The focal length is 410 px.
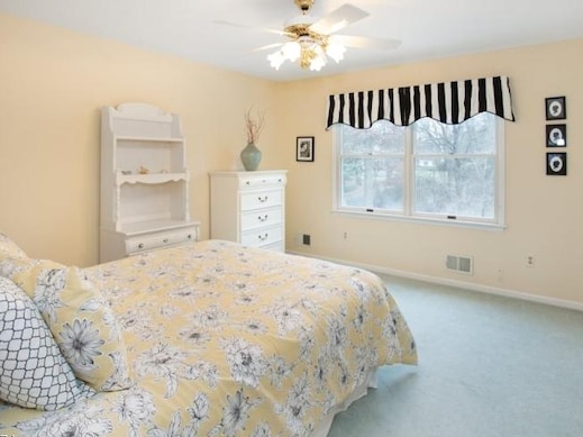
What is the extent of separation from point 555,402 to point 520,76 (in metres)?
2.89

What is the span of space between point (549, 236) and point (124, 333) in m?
3.67

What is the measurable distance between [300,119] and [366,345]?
3768mm

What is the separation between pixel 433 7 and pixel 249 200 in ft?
8.67

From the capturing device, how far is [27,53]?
3.29 m

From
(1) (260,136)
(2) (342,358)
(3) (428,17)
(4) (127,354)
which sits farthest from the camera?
(1) (260,136)

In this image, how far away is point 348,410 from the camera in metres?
2.22

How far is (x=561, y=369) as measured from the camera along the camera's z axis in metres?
2.58

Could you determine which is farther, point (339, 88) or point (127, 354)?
point (339, 88)

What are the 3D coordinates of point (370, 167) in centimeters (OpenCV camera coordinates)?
(96, -61, 493)

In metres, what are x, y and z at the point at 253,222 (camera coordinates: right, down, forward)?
(-0.43, 0.05, 4.67)

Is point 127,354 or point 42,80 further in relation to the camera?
point 42,80

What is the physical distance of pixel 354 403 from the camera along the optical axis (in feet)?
7.47

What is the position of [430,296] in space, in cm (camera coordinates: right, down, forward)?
(138, 76, 401)

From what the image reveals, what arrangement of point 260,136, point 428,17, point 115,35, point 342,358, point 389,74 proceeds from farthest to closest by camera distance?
point 260,136
point 389,74
point 115,35
point 428,17
point 342,358

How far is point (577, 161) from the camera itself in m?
3.49

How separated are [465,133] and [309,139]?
197cm

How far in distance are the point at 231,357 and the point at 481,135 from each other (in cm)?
360

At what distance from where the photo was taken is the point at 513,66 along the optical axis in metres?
3.77

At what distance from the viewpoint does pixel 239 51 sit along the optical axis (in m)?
4.07

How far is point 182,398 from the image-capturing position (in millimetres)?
1349

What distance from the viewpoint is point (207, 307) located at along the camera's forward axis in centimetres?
204

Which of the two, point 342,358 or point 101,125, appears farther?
point 101,125
